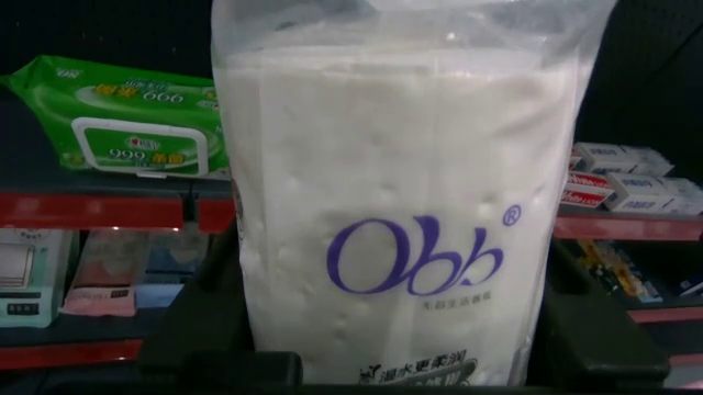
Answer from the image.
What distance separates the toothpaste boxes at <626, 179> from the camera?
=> about 23.4 inches
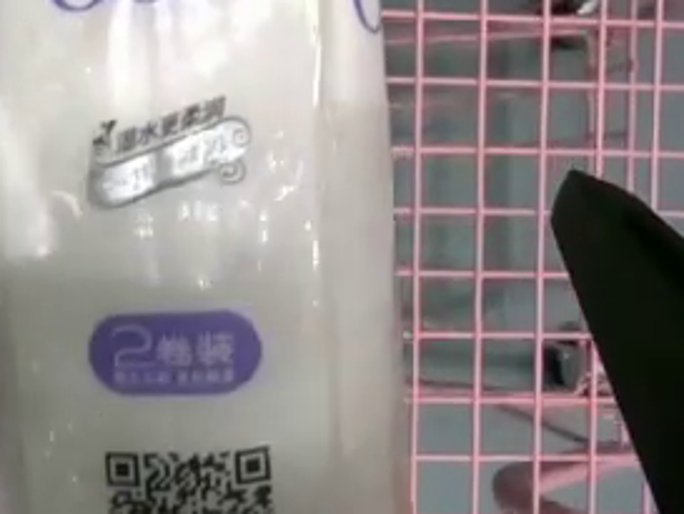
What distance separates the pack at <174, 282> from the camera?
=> about 4.9 inches
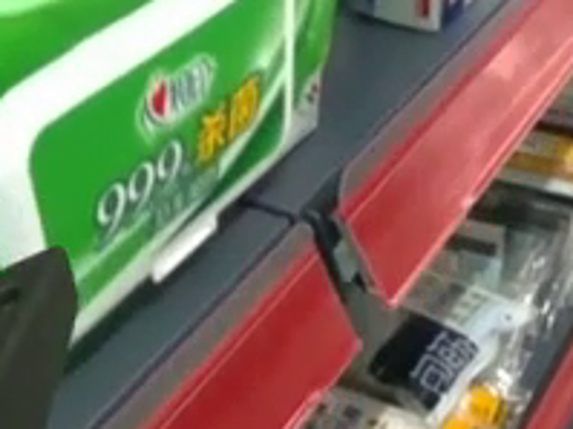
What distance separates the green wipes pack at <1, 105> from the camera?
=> about 7.8 inches
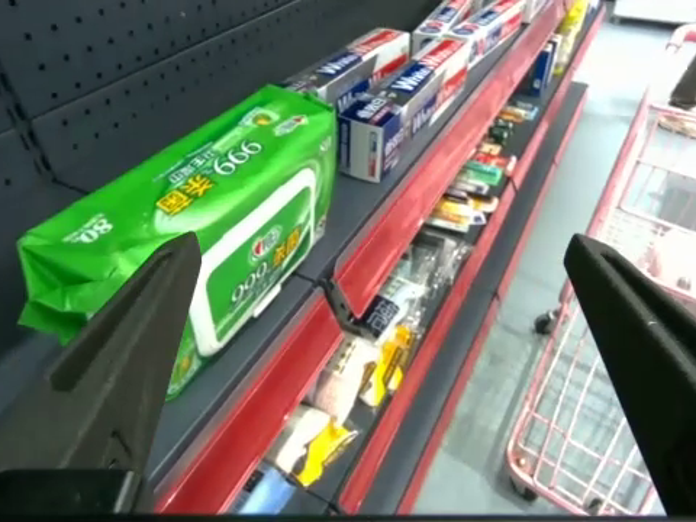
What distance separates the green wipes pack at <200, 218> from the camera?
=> about 9.0 inches
